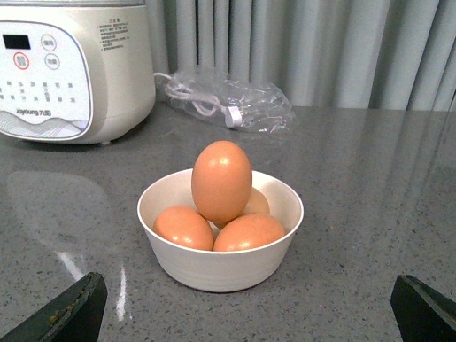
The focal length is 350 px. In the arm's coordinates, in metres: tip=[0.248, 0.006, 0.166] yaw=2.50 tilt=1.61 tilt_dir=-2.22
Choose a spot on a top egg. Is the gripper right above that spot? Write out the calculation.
Top egg: pixel (220, 182)
Spot straight below the gripper: below the picture
Gap right in the picture ≈ -0.005 m
Gap up in the picture ≈ 0.134 m
Picture right, in the arm's axes = (cos(yaw), sin(yaw)) = (cos(2.50), sin(2.50)) = (-0.801, 0.598)
Picture up, in the arm's axes = (-sin(yaw), cos(yaw)) = (-0.598, -0.801)
Move = gap right · picture right + gap up · picture up = -0.005 · (-0.801, 0.598) + 0.134 · (-0.598, -0.801) = (-0.076, -0.110) m
New position = tip + move = (0.248, 0.006) + (-0.076, -0.110) = (0.172, -0.104) m
Distance to move = √((-0.076)² + (-0.110)²) = 0.134 m
Lined up (within 0.02 m)? 0.134 ≥ 0.02, so no
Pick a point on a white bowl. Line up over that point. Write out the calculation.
White bowl: pixel (219, 261)
Spot straight below the gripper: below the picture
Gap right in the picture ≈ -0.007 m
Gap up in the picture ≈ 0.092 m
Picture right, in the arm's axes = (cos(yaw), sin(yaw)) = (cos(2.50), sin(2.50)) = (-0.801, 0.598)
Picture up, in the arm's axes = (-sin(yaw), cos(yaw)) = (-0.598, -0.801)
Move = gap right · picture right + gap up · picture up = -0.007 · (-0.801, 0.598) + 0.092 · (-0.598, -0.801) = (-0.049, -0.078) m
New position = tip + move = (0.248, 0.006) + (-0.049, -0.078) = (0.199, -0.072) m
Distance to move = √((-0.049)² + (-0.078)²) = 0.092 m
Lined up to begin with (within 0.02 m)? 0.092 ≥ 0.02, so no
